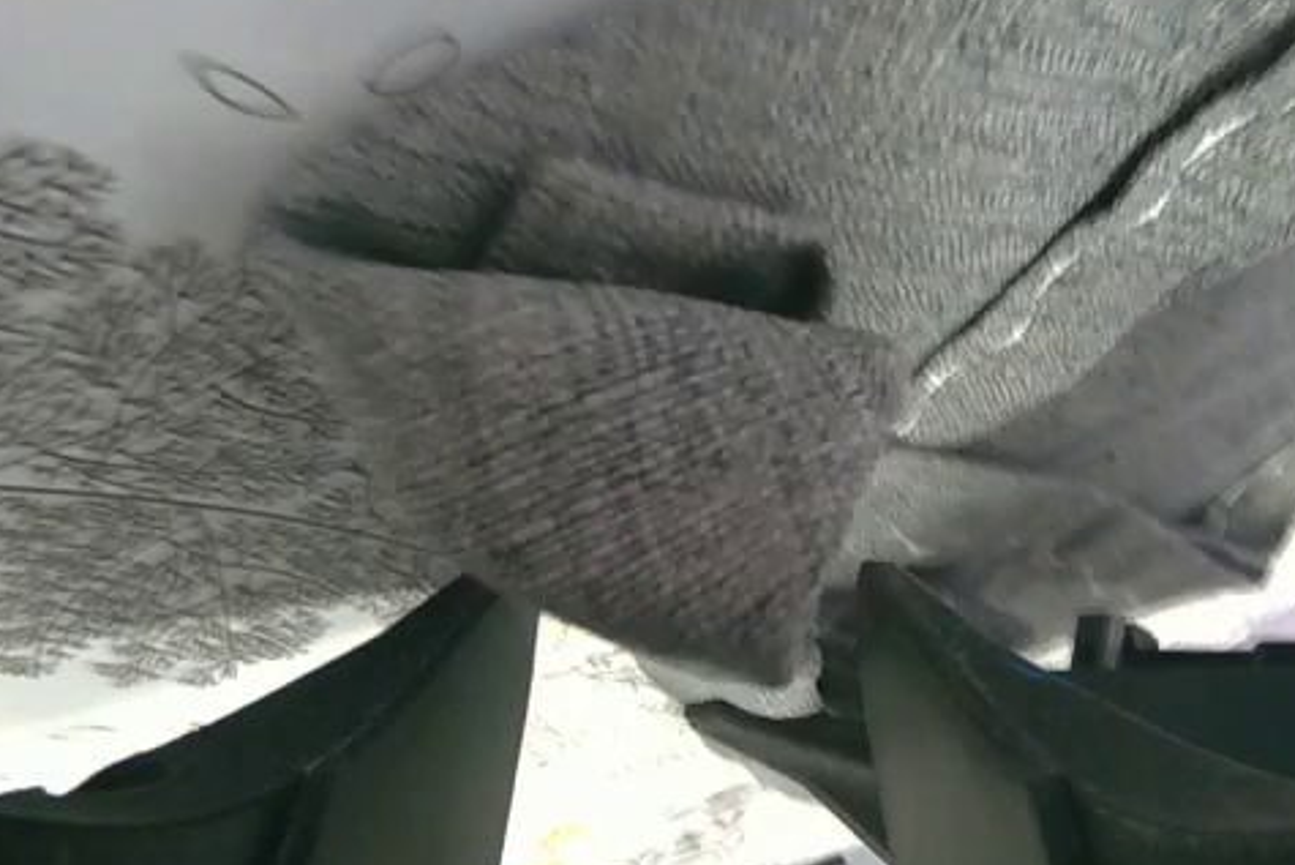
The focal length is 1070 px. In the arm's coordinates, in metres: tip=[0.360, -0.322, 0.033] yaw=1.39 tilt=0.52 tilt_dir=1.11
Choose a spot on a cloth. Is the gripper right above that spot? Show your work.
Cloth: at (1083, 72)
Where the gripper would land: (651, 514)
Offset right in the image ≈ 0.053 m
Offset up in the image ≈ 0.060 m
Image right, in the arm's axes = (cos(yaw), sin(yaw)) = (cos(1.39), sin(1.39)) = (0.180, 0.984)
Image up, in the arm's axes = (-sin(yaw), cos(yaw)) = (-0.984, 0.180)
Move = offset right · image right + offset up · image up = 0.053 · (0.180, 0.984) + 0.060 · (-0.984, 0.180) = (-0.049, 0.063) m
Goal = tip + move = (0.360, -0.322) + (-0.049, 0.063) = (0.311, -0.259) m
Distance to move = √((-0.049)² + 0.063²) = 0.080 m
Lined up (within 0.02 m)? 0.080 ≥ 0.02, so no
